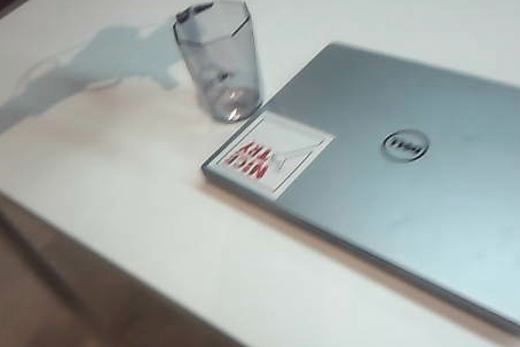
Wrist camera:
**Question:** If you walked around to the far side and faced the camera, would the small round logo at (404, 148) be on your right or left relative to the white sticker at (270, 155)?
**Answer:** Left

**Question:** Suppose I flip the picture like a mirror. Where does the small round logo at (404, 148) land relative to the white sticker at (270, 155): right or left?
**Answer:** Left

